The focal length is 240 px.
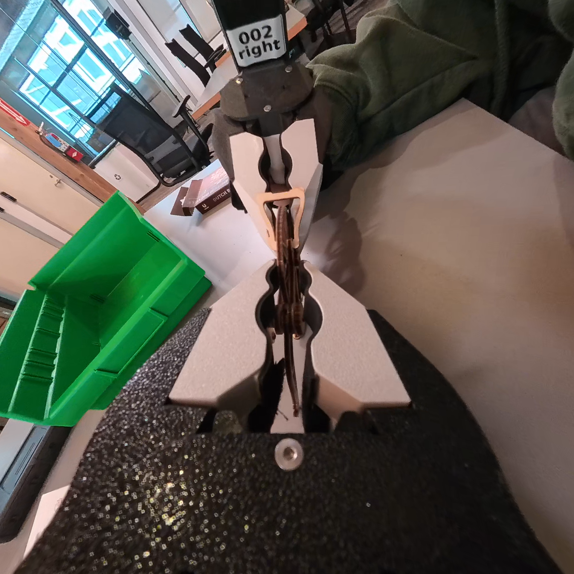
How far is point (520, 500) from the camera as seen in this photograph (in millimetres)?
95

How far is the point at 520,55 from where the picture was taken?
21.0 cm

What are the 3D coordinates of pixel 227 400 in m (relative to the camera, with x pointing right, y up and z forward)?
(-0.016, -0.030, 0.064)

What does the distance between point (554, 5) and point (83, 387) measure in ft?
1.457

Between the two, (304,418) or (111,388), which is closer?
(304,418)

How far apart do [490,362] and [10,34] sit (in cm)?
639.1

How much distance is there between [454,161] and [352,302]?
186 millimetres

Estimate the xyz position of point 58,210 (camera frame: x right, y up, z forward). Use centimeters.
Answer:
(-355.3, 118.4, 374.9)

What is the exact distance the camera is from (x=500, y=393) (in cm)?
11.4

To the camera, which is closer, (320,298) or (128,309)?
(320,298)

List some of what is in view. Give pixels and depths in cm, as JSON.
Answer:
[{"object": "green bin", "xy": [108, 295], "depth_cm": 45.9}, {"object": "dark wooden wheel assembly", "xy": [287, 298], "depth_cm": 12.6}, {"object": "brown box", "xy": [214, 192], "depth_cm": 40.2}]

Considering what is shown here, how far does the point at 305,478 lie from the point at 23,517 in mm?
390

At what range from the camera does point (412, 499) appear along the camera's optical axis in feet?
0.144

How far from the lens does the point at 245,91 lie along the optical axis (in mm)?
188

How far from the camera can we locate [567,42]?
199 mm

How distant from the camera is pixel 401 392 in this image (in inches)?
2.58

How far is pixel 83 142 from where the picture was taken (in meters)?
4.302

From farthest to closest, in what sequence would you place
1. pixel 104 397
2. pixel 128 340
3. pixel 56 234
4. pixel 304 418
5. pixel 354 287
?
1. pixel 56 234
2. pixel 104 397
3. pixel 128 340
4. pixel 354 287
5. pixel 304 418
